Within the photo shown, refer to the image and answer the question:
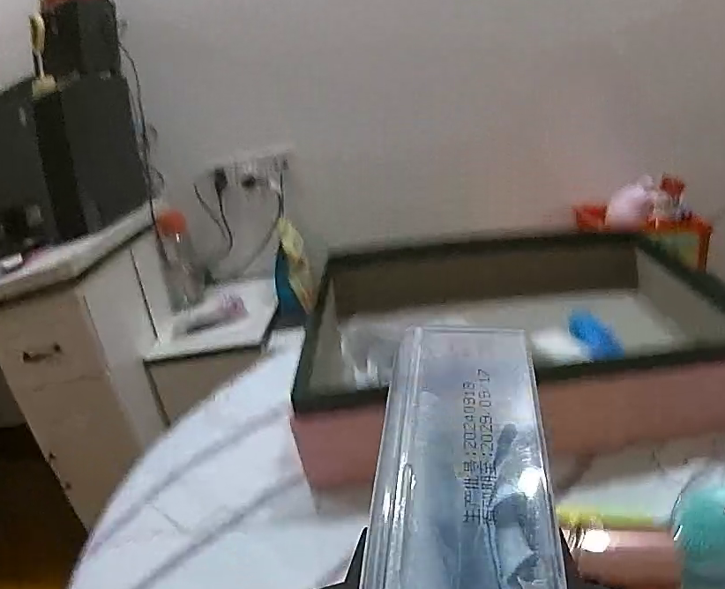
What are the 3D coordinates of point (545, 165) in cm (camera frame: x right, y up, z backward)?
(47.5, 36.3, -138.4)

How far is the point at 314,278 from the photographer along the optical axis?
151.1 cm

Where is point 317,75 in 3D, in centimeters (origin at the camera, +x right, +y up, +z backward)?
(-13.3, 57.0, -133.2)

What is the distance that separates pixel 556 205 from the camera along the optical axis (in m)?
1.421

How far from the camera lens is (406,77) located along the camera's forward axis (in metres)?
1.324

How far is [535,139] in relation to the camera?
1.361m

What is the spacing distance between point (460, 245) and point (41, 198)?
1.078 m

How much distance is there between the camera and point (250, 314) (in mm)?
1289

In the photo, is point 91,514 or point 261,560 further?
point 91,514

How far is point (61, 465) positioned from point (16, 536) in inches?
18.94

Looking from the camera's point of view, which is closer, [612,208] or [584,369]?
[584,369]

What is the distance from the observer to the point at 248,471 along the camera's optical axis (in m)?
0.297

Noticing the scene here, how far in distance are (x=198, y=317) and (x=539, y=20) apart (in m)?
1.139

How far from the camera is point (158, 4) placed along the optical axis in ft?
4.137

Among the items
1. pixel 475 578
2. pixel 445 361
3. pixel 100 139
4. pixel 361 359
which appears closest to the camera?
pixel 475 578

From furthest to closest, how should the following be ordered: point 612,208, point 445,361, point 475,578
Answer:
point 612,208 → point 445,361 → point 475,578

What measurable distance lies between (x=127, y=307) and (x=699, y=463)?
1.172m

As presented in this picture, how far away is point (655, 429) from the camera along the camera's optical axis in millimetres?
260

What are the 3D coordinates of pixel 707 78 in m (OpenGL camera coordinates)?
(0.934, 0.679, -1.250)

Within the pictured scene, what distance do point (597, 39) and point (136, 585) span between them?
59.28 inches

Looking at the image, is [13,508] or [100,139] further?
[13,508]

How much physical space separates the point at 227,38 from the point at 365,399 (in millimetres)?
1327

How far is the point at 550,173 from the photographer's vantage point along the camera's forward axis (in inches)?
54.75
